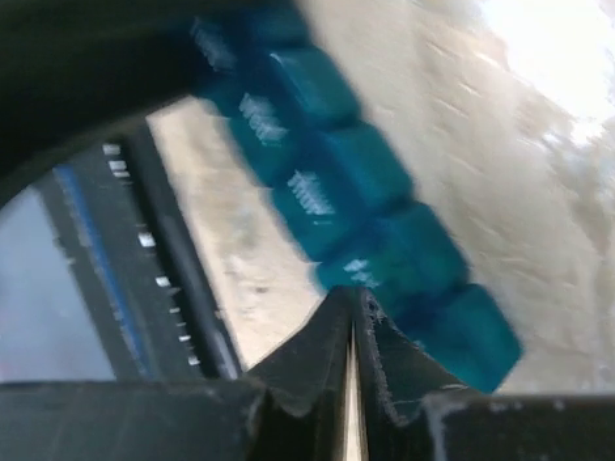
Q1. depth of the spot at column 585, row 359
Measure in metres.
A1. Roughly 0.134 m

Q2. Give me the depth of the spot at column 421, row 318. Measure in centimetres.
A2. Roughly 14.2 cm

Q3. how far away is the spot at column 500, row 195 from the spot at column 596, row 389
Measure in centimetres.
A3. Roughly 11.2 cm

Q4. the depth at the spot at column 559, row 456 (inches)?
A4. Roughly 1.2 in

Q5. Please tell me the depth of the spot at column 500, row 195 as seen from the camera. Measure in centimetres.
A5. Roughly 13.8 cm

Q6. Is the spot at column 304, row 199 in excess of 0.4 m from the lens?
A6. No

